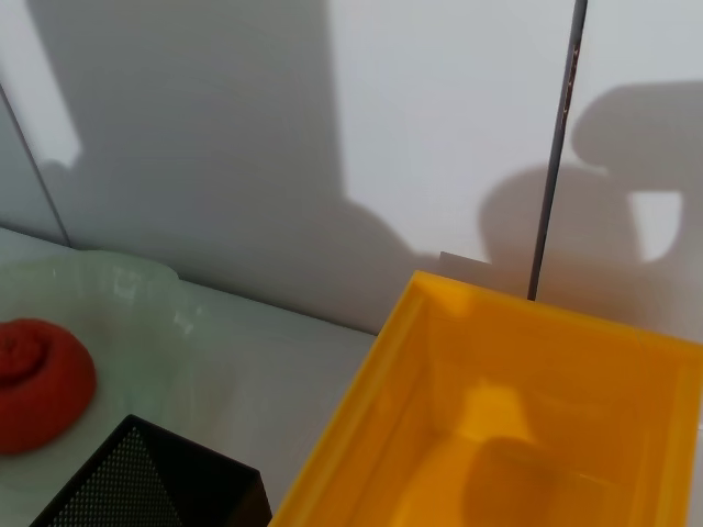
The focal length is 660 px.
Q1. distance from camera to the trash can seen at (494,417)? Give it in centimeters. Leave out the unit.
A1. 39.5

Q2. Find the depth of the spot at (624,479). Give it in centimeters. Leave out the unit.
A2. 37.2

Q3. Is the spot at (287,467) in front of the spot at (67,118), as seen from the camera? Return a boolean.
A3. True

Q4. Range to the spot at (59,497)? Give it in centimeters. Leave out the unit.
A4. 27.3

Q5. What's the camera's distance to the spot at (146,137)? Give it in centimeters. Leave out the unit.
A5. 46.2

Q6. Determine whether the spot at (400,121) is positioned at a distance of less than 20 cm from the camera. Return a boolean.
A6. False

